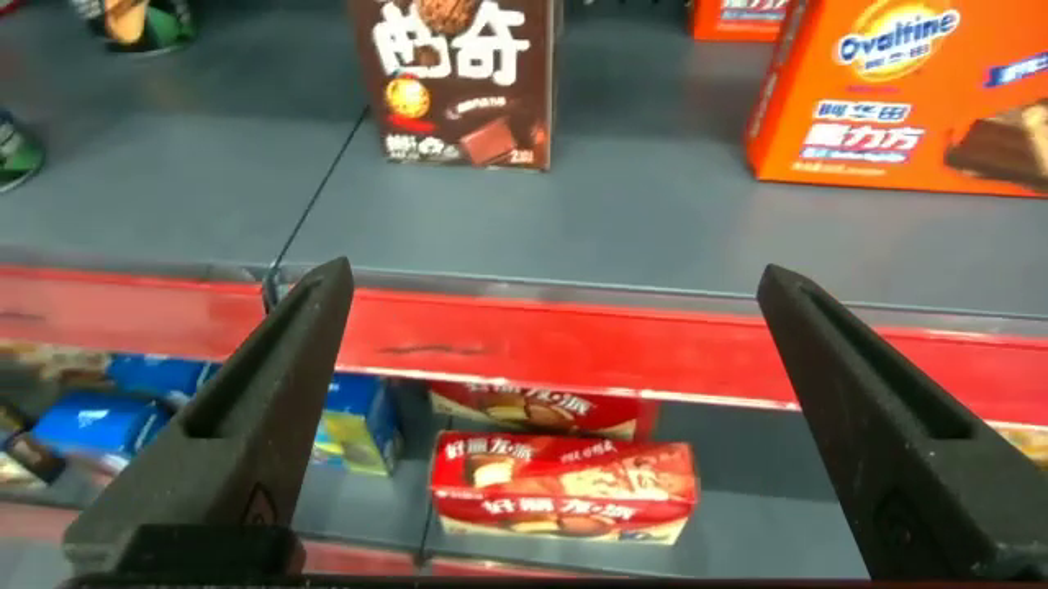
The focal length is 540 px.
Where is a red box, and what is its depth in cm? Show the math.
Location: (565, 483)
Endpoints: (431, 480), (695, 494)
Span in the image = sqrt((695 - 431)**2 + (494 - 480)**2) = 264 px
Physical span ~ 23.1 cm
Distance = focal length * physical span / span in the image = 540 * 23.1 / 264 = 47.2 cm
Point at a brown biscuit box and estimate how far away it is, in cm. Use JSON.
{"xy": [459, 74], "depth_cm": 26.1}
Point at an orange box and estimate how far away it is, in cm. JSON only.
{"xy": [901, 90], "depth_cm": 22.8}
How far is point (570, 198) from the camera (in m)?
0.27
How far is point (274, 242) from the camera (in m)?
0.25
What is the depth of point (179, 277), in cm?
23.8
